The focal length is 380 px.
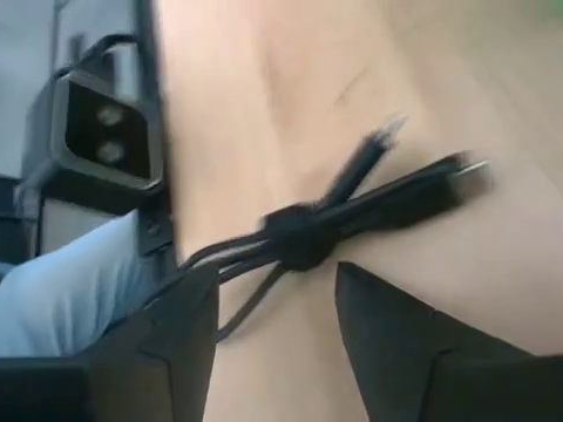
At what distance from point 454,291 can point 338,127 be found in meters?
0.061

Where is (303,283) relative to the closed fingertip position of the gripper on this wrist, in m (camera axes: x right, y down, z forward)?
(0.007, 0.003, 0.011)

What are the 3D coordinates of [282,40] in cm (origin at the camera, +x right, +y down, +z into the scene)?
(0.0, -6.7, 15.0)

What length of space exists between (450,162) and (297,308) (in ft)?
0.198

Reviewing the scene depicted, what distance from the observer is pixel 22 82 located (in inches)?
98.29

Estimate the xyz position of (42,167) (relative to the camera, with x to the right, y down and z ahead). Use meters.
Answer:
(-0.085, -0.016, 0.127)

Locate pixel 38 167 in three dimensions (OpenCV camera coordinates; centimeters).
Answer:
(-8.8, -1.6, 12.8)

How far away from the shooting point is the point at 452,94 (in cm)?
11.0

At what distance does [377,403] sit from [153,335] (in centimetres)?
5.2

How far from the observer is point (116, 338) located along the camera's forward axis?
60mm

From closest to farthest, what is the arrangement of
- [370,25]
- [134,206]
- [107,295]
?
[370,25]
[134,206]
[107,295]

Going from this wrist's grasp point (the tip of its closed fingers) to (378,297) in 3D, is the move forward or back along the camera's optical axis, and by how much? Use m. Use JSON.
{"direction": "back", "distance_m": 0.026}

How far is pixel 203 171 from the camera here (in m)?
0.157

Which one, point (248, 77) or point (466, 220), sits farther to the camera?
point (248, 77)

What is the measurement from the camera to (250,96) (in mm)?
153

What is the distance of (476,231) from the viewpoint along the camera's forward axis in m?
0.099

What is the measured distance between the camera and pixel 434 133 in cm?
11.0

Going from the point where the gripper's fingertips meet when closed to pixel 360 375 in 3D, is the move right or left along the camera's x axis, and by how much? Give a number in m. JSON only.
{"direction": "right", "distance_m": 0.019}

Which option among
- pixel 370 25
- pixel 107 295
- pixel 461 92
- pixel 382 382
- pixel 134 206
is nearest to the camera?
pixel 382 382

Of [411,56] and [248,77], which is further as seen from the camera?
[248,77]

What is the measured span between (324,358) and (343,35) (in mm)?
107

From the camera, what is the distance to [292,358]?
116 millimetres

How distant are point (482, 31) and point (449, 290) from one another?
7.2cm

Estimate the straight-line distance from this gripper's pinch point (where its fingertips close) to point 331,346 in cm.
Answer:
2.5

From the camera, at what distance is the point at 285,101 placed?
142 millimetres

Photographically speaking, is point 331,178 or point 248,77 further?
point 248,77

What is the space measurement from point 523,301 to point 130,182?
0.129 meters
